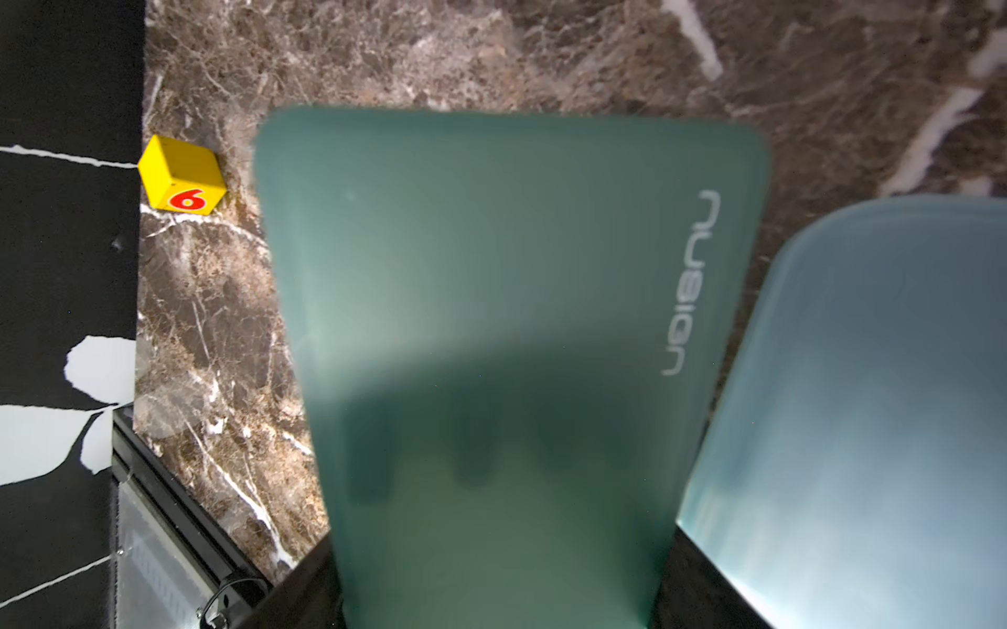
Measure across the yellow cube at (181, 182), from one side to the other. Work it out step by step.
Actual size ≈ 3.9 cm
Edge pixels: (174, 211), (191, 144)
Apparent size = sqrt((191 - 174)^2 + (211 - 144)^2) = 69 px
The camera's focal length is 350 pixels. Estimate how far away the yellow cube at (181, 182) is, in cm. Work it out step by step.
Distance = focal length * actual size / apparent size = 350 * 3.9 / 69 = 19.8 cm
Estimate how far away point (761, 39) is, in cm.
9.9
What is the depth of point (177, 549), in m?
0.31
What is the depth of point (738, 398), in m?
0.11
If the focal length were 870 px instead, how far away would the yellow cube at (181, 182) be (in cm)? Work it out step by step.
Distance = focal length * actual size / apparent size = 870 * 3.9 / 69 = 49.2 cm
